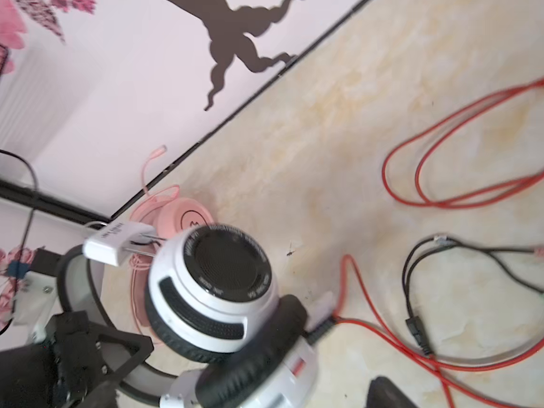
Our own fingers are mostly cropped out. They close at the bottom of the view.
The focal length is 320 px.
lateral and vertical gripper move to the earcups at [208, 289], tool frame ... Left by 1.6 cm; down by 2.2 cm.
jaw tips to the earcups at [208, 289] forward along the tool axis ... 7.3 cm.
